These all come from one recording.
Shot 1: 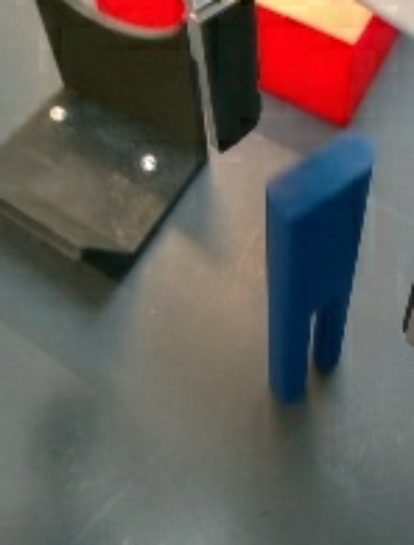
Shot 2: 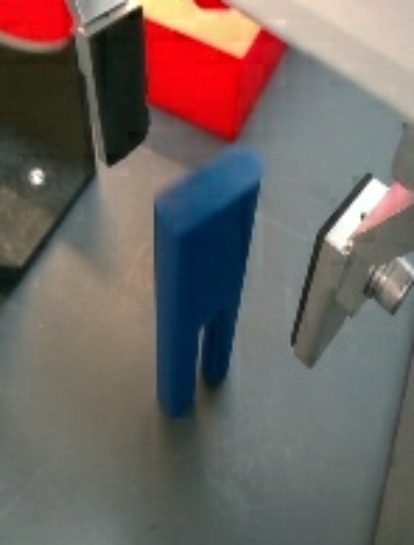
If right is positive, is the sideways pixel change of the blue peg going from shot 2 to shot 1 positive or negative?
positive
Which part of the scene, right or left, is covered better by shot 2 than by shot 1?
right
